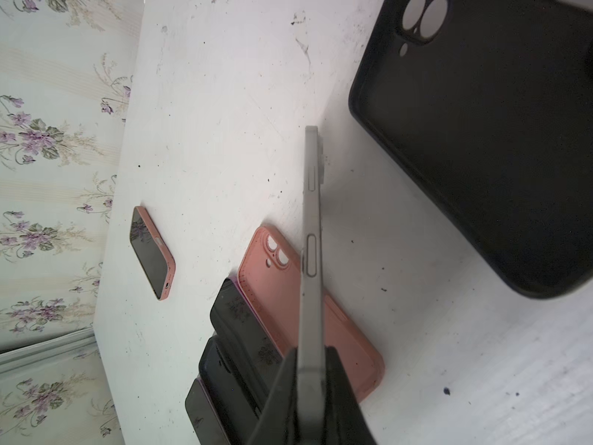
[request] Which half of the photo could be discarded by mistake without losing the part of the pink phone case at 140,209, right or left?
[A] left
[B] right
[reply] B
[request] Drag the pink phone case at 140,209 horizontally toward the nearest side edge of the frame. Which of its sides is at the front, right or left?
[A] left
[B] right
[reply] A
